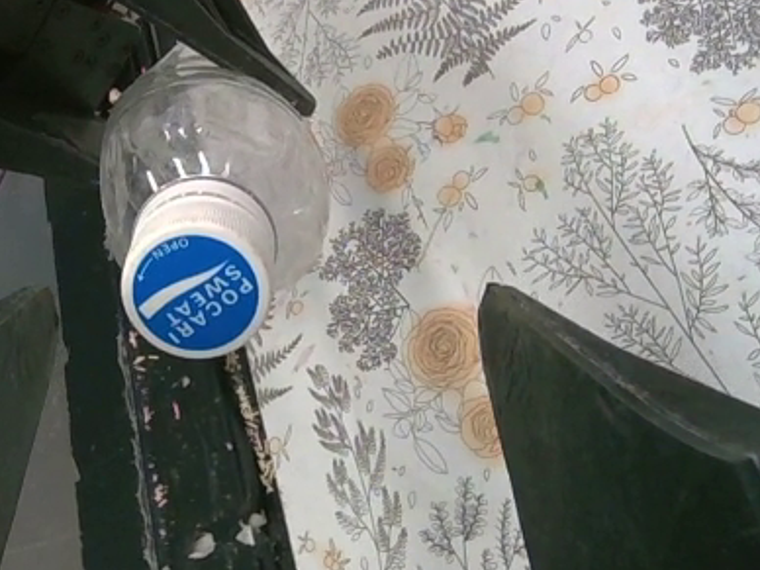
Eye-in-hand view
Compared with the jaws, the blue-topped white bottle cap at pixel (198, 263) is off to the left.
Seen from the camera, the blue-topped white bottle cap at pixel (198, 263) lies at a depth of 14 cm.
